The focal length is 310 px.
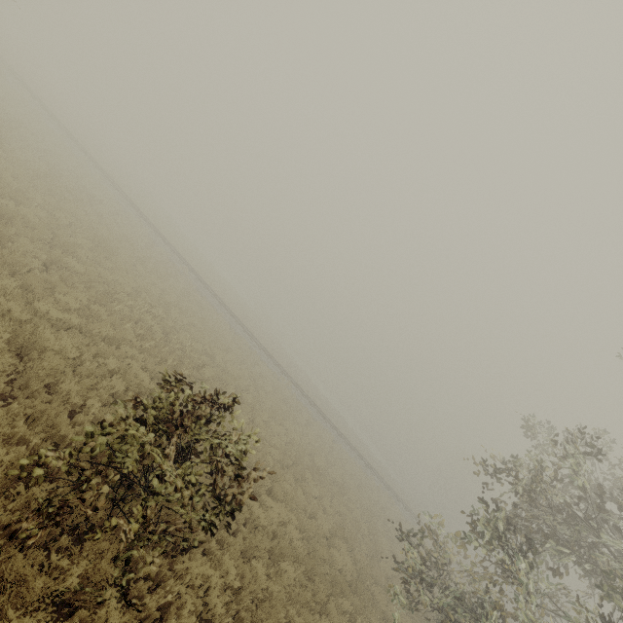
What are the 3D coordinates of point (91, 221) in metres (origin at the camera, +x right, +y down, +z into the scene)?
(-12.13, -4.98, 17.22)

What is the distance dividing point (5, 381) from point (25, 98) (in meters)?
32.1

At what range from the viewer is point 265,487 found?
1083 centimetres

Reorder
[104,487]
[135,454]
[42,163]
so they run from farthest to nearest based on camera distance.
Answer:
1. [42,163]
2. [135,454]
3. [104,487]

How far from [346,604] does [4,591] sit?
30.1ft

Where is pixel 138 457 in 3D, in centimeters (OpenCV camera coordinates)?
(-279, 235, 504)

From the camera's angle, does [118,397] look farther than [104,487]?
Yes

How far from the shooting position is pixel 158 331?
41.8ft

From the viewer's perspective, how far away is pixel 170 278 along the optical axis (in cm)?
2228

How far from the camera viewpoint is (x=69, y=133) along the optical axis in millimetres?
28719

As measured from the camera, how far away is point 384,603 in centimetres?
1199

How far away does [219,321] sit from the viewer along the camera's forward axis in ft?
83.4

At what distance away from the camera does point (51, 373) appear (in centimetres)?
640

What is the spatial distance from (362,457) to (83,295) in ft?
103

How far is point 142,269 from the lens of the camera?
17.3 meters

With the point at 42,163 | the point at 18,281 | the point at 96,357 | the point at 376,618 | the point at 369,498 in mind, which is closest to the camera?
the point at 18,281

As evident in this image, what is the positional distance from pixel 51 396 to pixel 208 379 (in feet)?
26.1

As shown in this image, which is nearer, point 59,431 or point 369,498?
point 59,431

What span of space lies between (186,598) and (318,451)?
16.2 metres

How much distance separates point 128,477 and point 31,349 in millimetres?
4415

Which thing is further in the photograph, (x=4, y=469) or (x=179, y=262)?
(x=179, y=262)

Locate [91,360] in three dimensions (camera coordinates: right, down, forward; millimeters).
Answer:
(-5967, 1330, 8430)
